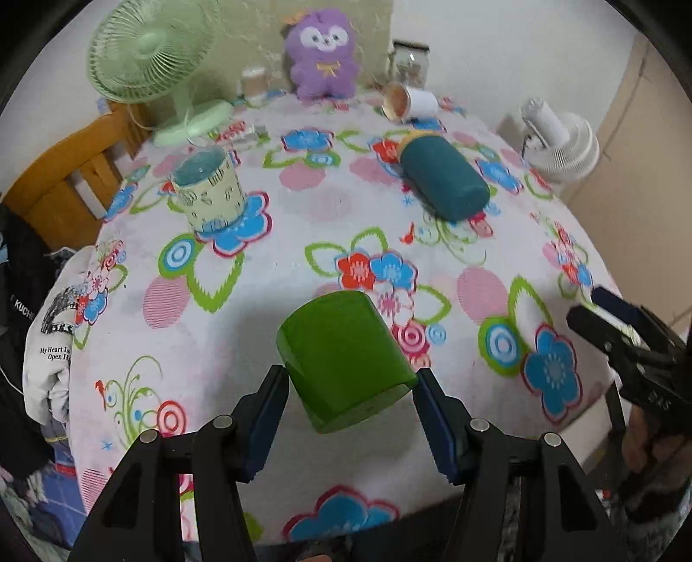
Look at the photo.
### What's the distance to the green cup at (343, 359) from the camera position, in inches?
3.7 in

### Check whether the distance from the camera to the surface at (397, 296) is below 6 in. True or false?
false

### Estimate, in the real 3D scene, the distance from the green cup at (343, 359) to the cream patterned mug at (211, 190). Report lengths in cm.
19.3 cm

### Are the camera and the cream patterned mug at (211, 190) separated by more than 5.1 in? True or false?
true

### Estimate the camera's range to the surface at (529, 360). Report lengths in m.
0.192 m

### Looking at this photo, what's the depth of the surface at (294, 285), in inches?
8.4 in

